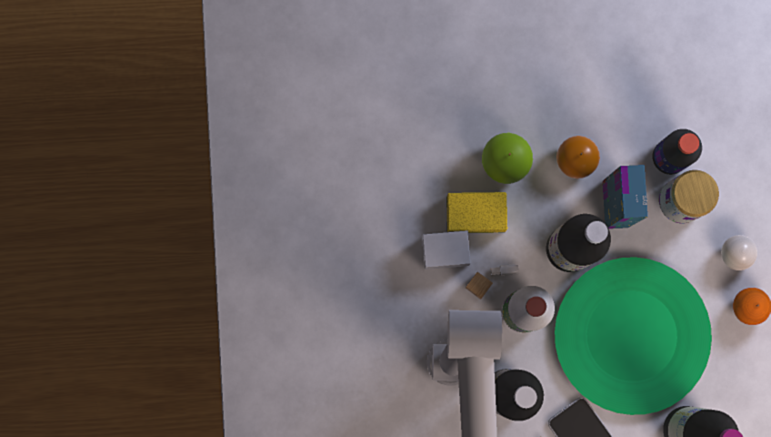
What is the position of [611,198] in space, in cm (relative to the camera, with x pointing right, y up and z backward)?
(35.6, 3.1, -220.0)

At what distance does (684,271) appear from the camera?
2.27 m

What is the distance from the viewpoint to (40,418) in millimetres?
3049

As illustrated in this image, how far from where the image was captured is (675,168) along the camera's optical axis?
2216mm

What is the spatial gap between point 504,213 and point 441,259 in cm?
12.6

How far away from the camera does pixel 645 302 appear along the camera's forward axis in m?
2.26

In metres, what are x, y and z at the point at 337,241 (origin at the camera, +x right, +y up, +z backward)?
(-0.078, -0.038, -2.271)

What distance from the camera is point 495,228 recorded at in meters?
2.23

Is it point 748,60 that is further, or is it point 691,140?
point 748,60

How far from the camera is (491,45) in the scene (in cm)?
230.4

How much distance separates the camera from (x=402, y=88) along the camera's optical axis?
2.30 meters

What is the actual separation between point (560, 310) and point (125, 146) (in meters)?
1.26

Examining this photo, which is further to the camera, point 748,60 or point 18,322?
point 18,322

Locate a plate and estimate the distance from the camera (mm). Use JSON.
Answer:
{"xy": [633, 336], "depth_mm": 2252}

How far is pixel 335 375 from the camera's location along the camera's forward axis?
2.25 meters

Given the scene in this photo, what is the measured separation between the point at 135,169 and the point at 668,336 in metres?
1.36

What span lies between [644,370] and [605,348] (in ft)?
0.23

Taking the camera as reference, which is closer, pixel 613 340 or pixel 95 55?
pixel 613 340

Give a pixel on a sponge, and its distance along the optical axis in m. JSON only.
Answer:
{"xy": [476, 212], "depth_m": 2.238}
